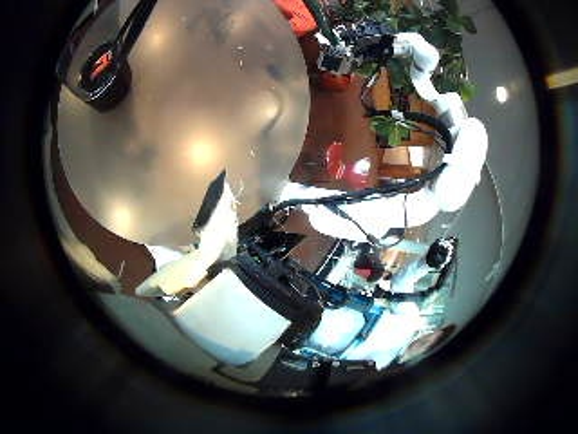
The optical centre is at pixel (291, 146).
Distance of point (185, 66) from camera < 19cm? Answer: no
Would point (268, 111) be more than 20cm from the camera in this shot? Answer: yes
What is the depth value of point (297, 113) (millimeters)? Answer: 525mm
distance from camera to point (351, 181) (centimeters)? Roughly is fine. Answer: 148cm
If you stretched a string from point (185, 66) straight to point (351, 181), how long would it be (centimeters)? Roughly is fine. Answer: 166cm
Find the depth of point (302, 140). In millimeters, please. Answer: 553mm
